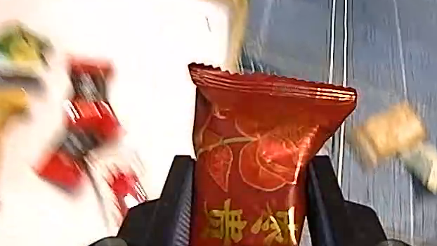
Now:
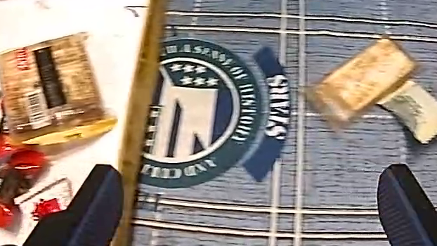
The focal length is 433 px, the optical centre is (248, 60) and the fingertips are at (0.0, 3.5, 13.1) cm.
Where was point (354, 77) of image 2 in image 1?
[383, 128]
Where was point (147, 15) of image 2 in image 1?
[227, 29]
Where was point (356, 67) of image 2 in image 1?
[385, 121]
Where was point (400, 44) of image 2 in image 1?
[416, 112]
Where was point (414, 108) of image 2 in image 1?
[428, 165]
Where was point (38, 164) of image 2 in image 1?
[110, 133]
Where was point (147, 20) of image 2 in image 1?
[228, 34]
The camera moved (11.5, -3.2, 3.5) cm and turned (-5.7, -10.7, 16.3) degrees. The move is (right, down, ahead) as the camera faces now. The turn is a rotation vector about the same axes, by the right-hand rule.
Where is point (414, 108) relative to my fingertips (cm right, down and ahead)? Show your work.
In image 1: (428, 165)
Lens distortion: too large to triangulate
Depth ~ 26.5 cm
Right of the camera ~ 10.7 cm
Down from the camera ~ 3.1 cm
From the fingertips = (right, down, depth) - fingertips = (10.7, 3.1, 26.5) - (0.0, 3.5, 13.1) = (10.7, -0.4, 13.4) cm
Between the fingers? no
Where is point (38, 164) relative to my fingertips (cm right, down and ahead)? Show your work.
In image 1: (110, 133)
Lens distortion: too large to triangulate
Depth ~ 25.6 cm
Right of the camera ~ -13.9 cm
Down from the camera ~ 6.8 cm
From the fingertips = (right, down, depth) - fingertips = (-13.9, 6.8, 25.6) - (0.0, 3.5, 13.1) = (-13.9, 3.3, 12.5) cm
Between the fingers? no
